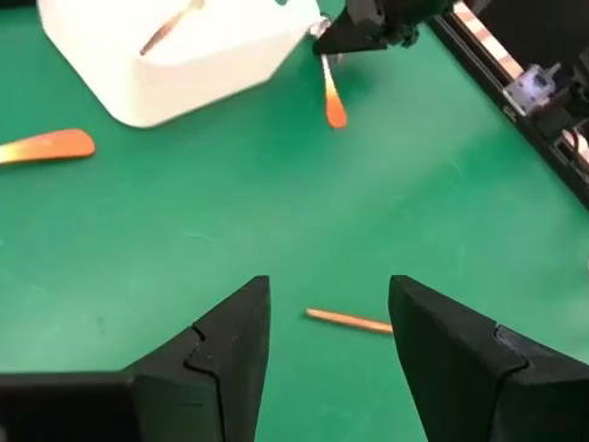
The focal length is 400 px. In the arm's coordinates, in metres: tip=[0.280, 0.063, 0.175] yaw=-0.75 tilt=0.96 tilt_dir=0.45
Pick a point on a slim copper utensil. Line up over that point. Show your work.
Slim copper utensil: pixel (60, 145)
Spot straight below the gripper: (179, 384)
Gap right in the picture ≈ -0.107 m
Gap up in the picture ≈ 0.148 m
Picture right, in the arm's axes = (cos(yaw), sin(yaw)) = (cos(-0.75), sin(-0.75)) = (0.732, -0.682)
Picture up, in the arm's axes = (-sin(yaw), cos(yaw)) = (0.682, 0.732)
Move = gap right × picture right + gap up × picture up = -0.107 × (0.732, -0.682) + 0.148 × (0.682, 0.732) = (0.023, 0.181) m
New position = tip + move = (0.280, 0.063) + (0.023, 0.181) = (0.303, 0.244) m
Length of the move = √(0.023² + 0.181²) = 0.182 m
Already lined up (within 0.02 m)? 0.182 ≥ 0.02, so no
